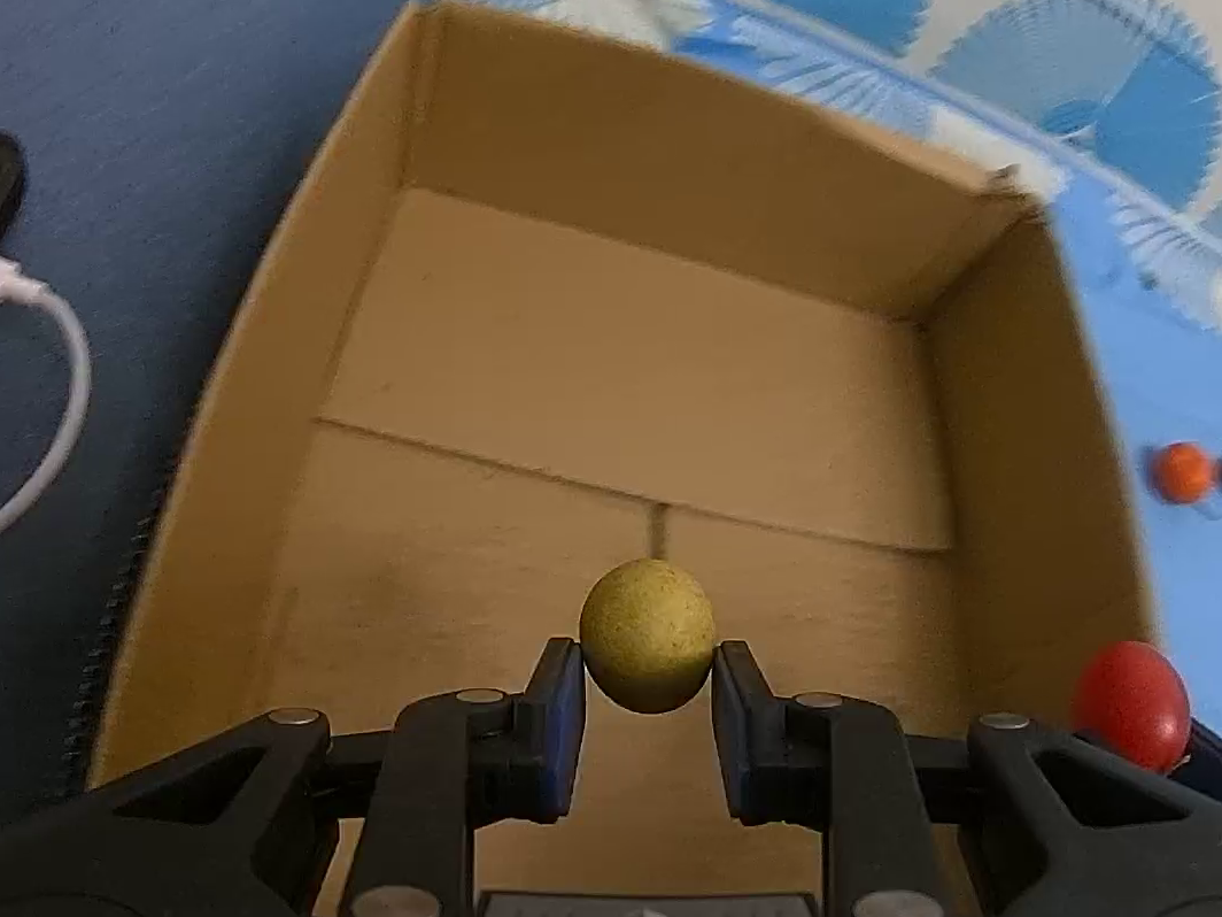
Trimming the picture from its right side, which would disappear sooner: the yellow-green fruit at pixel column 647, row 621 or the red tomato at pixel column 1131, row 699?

the red tomato

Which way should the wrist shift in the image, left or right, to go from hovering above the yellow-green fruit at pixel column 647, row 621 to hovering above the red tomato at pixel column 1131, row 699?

right

